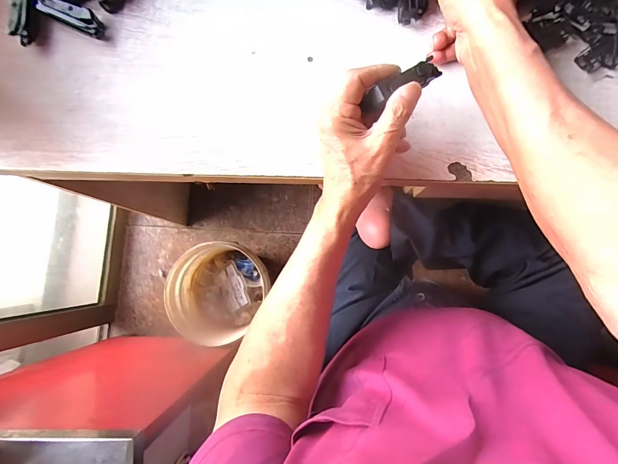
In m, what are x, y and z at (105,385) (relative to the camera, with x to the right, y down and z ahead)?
(-0.648, 0.490, 1.107)

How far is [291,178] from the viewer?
375mm

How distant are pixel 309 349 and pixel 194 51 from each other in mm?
353

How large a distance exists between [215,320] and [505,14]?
1.002 meters

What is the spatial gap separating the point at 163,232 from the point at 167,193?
0.674ft

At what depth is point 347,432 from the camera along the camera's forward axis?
26.9 cm

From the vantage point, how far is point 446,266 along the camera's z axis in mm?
550

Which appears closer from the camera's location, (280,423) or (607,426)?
(607,426)

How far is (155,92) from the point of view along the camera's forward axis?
385mm

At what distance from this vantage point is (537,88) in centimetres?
26.0

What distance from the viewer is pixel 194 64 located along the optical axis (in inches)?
15.19

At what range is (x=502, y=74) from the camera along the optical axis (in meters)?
0.277

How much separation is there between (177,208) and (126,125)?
0.696 metres

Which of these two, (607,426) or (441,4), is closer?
(607,426)

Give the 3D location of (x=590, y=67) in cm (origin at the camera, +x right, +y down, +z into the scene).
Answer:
(31.0, -18.2, 36.3)

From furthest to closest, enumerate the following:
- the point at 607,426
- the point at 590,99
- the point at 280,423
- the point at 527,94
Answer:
the point at 590,99, the point at 280,423, the point at 527,94, the point at 607,426

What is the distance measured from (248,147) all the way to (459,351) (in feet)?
0.971

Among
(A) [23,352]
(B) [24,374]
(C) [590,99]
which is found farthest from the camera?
(A) [23,352]

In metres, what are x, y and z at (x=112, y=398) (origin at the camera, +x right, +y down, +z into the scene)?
(-0.646, 0.547, 1.142)

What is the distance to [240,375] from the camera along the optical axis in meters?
0.335

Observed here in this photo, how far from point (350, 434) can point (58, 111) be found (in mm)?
444

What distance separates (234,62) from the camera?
0.385 m

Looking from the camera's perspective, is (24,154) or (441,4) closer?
(441,4)
